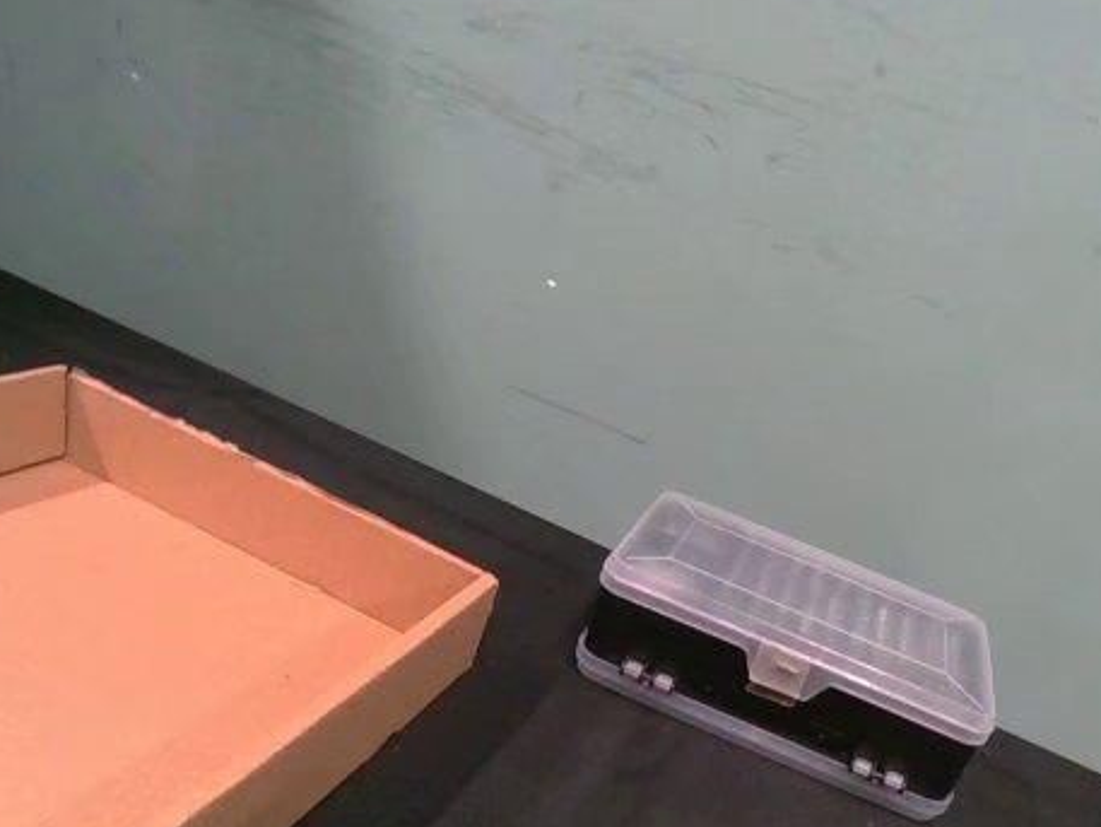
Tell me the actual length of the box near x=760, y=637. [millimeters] 153 mm
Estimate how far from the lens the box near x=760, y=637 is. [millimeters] 352 mm
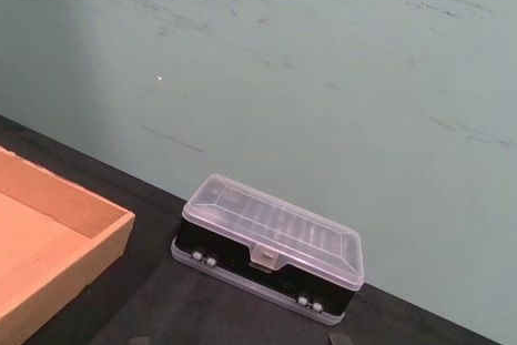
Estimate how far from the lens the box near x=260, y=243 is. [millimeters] 352 mm
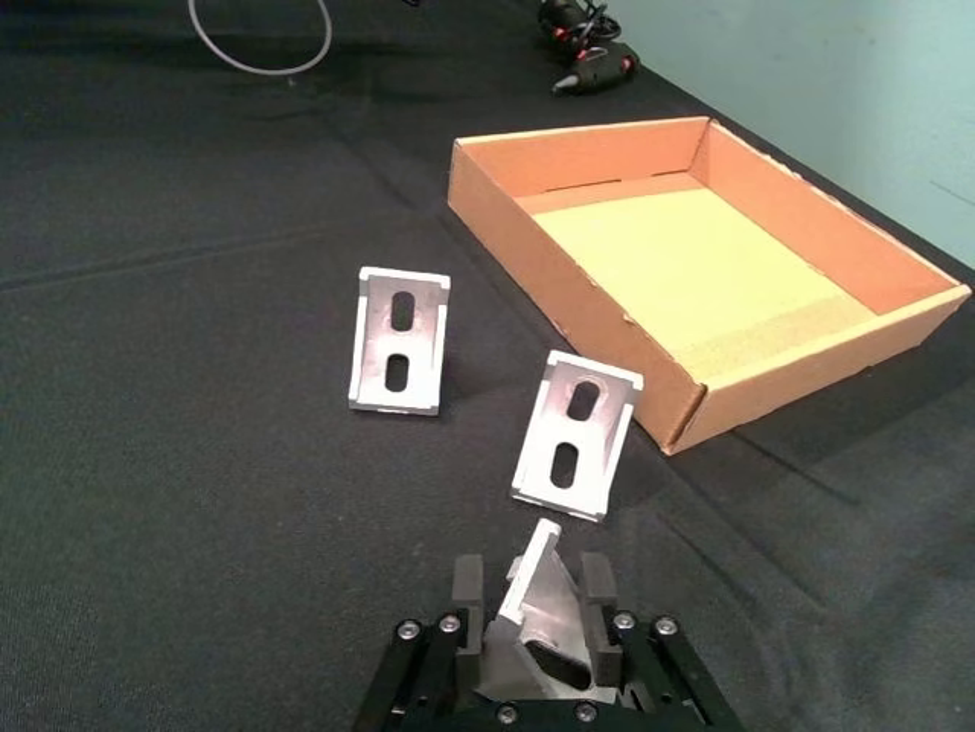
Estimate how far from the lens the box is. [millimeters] 359 mm
